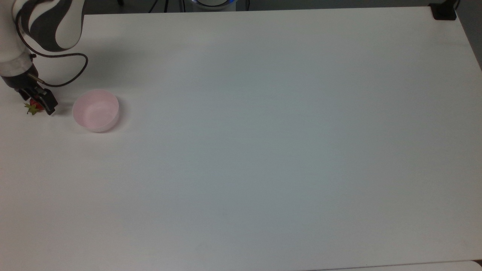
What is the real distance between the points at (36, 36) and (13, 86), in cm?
18.4
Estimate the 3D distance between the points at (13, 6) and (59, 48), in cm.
11.5
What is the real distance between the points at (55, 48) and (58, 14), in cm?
7.1
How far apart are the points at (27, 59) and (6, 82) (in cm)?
8.6
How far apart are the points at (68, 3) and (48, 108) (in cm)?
30.6
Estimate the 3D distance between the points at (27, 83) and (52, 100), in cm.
7.1
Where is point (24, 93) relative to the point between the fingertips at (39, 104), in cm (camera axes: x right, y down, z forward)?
-3.2, -2.7, -1.4
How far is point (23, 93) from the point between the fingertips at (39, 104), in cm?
4.6
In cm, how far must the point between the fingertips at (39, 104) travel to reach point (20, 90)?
5.7
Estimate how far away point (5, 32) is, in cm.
66.9
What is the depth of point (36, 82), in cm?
81.9
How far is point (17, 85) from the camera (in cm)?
78.8
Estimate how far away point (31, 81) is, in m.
0.802
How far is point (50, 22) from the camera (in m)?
0.664
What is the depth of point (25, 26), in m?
0.686
